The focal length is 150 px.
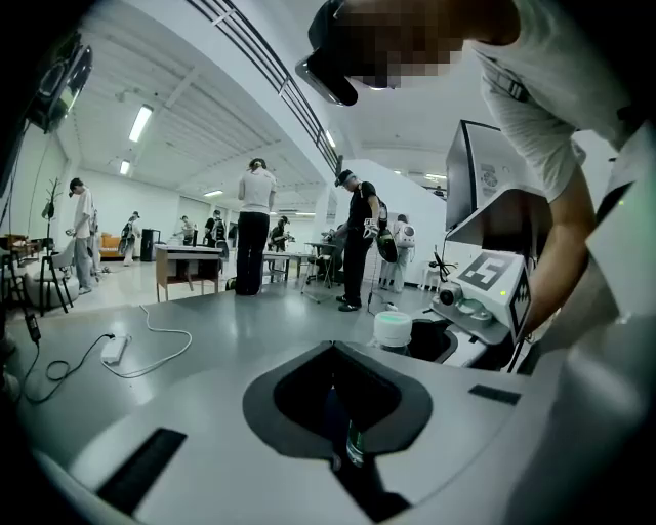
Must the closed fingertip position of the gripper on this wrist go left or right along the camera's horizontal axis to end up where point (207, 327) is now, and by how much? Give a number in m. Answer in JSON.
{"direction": "left", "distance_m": 0.814}

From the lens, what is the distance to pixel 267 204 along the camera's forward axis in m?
1.571

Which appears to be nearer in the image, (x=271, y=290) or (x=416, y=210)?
(x=271, y=290)

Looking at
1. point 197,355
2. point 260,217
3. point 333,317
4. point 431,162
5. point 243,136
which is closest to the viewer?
point 197,355

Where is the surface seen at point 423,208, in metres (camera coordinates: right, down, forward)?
(2.464, -1.552, 3.636)

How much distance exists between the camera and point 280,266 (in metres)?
2.847

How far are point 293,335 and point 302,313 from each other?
1.258ft

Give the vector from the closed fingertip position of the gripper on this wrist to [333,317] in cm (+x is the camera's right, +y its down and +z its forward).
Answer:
(1.3, 40.6, 125.6)

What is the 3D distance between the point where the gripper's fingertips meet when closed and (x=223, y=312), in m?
1.342

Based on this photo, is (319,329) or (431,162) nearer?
(319,329)

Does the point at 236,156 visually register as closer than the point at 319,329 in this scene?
No

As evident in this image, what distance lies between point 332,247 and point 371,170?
286.2 centimetres

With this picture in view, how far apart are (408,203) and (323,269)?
289.5cm

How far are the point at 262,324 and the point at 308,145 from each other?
3217 millimetres

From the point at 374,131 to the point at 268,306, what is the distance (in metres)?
7.324

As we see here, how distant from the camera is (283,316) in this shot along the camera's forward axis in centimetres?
122.8

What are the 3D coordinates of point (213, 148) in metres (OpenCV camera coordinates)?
(-2.569, -2.598, 2.405)

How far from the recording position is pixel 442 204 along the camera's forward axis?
3.532m

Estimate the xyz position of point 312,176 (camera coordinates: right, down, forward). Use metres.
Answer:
(-0.489, -2.296, 3.612)

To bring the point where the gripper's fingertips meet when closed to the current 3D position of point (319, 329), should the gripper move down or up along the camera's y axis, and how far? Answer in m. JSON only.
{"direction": "down", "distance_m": 0.419}

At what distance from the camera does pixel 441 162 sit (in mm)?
5696

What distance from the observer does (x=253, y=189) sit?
1444 millimetres

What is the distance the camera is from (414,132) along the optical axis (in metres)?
4.554

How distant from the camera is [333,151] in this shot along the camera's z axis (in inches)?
165.40

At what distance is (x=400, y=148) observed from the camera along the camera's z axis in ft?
18.588

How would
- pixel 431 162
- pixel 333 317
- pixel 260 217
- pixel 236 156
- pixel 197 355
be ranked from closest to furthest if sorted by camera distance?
pixel 197 355 → pixel 333 317 → pixel 260 217 → pixel 236 156 → pixel 431 162

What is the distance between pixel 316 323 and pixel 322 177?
357.8cm
